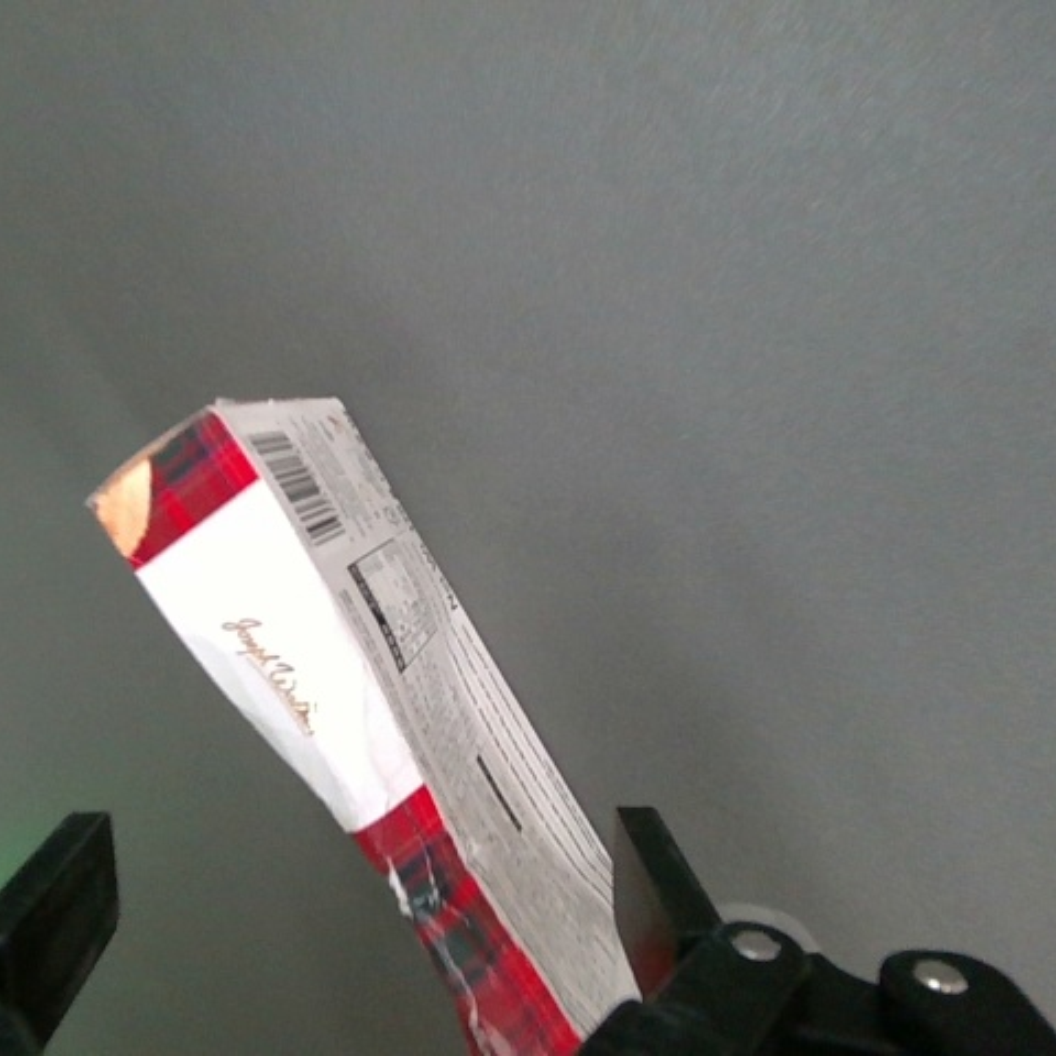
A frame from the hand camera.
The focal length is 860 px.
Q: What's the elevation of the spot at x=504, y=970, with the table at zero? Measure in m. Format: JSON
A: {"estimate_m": 0.080}
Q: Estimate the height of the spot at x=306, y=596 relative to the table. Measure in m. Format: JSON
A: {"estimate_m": 0.083}
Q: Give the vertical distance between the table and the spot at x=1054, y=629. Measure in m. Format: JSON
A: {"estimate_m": 0.000}
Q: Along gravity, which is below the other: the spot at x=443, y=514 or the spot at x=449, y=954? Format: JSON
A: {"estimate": "spot at x=443, y=514"}
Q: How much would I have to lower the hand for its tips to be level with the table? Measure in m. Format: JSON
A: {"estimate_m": 0.101}
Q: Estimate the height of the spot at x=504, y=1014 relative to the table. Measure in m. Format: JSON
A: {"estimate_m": 0.083}
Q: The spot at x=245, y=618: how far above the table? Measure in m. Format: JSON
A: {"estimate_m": 0.086}
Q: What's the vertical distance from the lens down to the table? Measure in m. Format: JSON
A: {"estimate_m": 0.239}
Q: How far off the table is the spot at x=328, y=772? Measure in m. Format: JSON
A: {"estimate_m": 0.085}
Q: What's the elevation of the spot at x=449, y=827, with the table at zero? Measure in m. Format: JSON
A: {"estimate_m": 0.077}
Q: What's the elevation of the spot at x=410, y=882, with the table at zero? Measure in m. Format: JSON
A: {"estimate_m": 0.084}
